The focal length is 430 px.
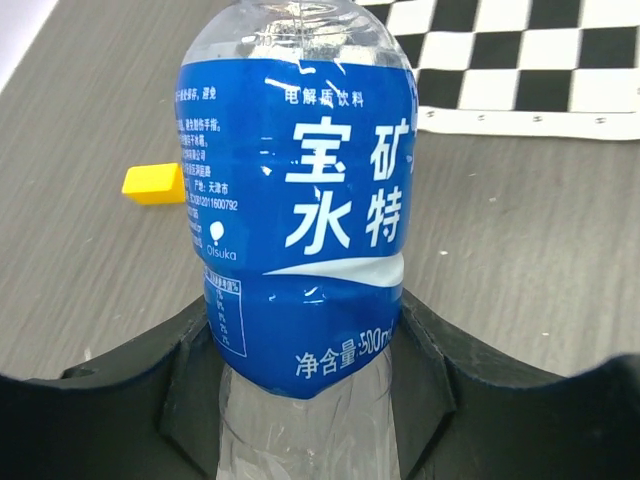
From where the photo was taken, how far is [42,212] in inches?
16.89

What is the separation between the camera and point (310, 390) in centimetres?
9.7

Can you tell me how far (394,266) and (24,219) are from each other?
46.1 centimetres

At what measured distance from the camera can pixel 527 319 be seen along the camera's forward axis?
0.260 meters

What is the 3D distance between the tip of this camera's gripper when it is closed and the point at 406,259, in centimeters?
16.0

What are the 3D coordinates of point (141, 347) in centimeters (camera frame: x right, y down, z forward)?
(-3.7, 2.2, 8.8)

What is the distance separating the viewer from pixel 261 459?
0.118 meters

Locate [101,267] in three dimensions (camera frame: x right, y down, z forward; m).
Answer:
(-0.194, 0.024, 0.379)

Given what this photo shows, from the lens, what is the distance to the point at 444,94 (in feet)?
1.091

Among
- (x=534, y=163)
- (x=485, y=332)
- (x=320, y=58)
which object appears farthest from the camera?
(x=534, y=163)

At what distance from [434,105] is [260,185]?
281 millimetres

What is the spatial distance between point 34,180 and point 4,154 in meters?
0.076

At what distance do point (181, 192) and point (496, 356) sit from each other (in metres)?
0.327

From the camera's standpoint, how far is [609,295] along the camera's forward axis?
0.822 feet

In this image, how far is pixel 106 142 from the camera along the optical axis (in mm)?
436

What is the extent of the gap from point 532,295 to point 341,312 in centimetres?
21.2

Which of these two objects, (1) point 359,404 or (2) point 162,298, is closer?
(1) point 359,404

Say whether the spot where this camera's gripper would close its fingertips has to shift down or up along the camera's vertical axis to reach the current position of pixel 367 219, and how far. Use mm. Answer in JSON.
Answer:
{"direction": "up", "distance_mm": 23}

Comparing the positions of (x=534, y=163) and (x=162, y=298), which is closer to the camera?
(x=534, y=163)

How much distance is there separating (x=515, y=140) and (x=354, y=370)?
25.9cm

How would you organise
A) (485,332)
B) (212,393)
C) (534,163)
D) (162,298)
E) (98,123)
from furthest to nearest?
1. (98,123)
2. (162,298)
3. (534,163)
4. (485,332)
5. (212,393)

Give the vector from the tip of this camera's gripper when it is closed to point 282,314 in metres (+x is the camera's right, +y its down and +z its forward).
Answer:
(-0.003, -0.003, -0.059)

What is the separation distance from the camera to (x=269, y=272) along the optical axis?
0.090 m

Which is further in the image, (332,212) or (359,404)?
(359,404)

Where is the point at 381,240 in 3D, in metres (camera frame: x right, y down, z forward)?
(0.014, 0.000, 0.095)

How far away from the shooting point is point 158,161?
404mm

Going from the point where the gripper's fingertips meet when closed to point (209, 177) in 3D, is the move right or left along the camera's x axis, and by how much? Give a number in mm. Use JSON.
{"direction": "left", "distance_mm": 18}
